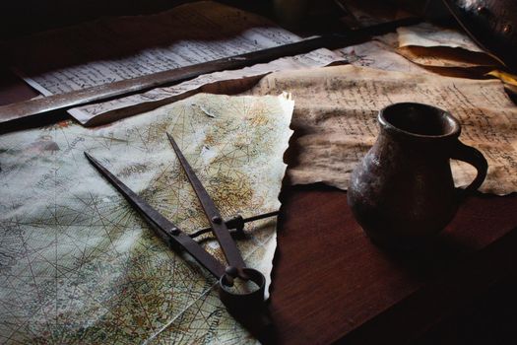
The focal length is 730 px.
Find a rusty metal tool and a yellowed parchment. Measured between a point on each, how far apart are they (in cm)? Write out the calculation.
Rusty metal tool: pixel (219, 227), depth: about 64.9 cm
Yellowed parchment: pixel (441, 47), depth: about 107.1 cm
Difference in the image plane: about 38.0 cm
Depth difference = 107.1 - 64.9 = 42.2 cm
Distance = sqrt(difference in the image plane^2 + depth difference^2) = sqrt(38.0^2 + 42.2^2) = 56.8 cm
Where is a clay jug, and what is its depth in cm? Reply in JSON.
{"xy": [411, 175], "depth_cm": 61.0}
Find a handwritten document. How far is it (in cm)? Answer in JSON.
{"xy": [196, 86], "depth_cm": 88.5}
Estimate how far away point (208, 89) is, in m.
0.88
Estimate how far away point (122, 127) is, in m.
0.79
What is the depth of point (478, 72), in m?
1.02
